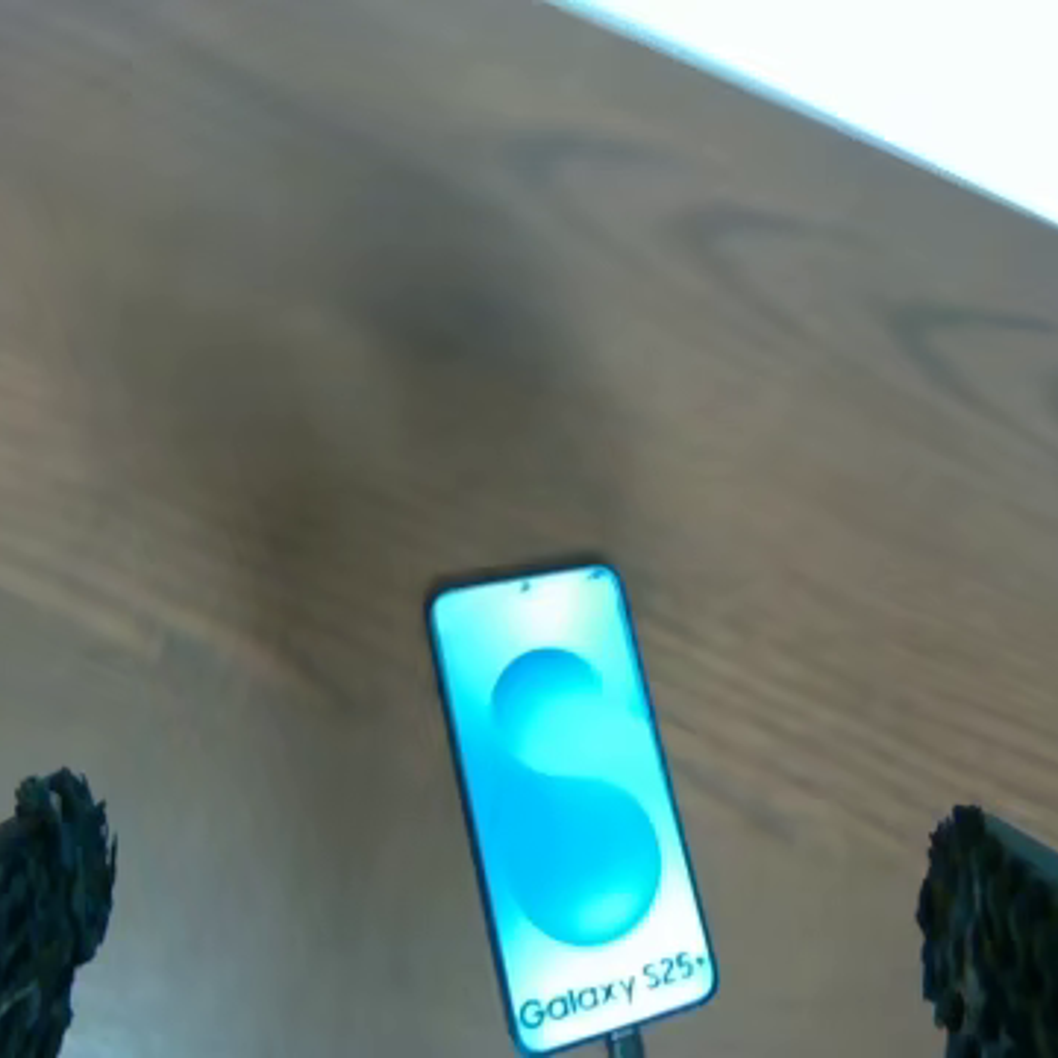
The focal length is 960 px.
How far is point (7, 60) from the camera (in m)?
0.37
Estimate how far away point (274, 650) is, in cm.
32.7
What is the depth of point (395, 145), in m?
0.40
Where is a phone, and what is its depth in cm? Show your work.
Location: (571, 809)
Edge pixels: (467, 823), (668, 778)
Span in the image = √((668 − 467)² + (823 − 778)²) = 206 px
Physical span ≈ 7.4 cm
Distance from the camera = focal length × physical span ÷ span in the image = 960 × 7.4 ÷ 206 = 34.5 cm
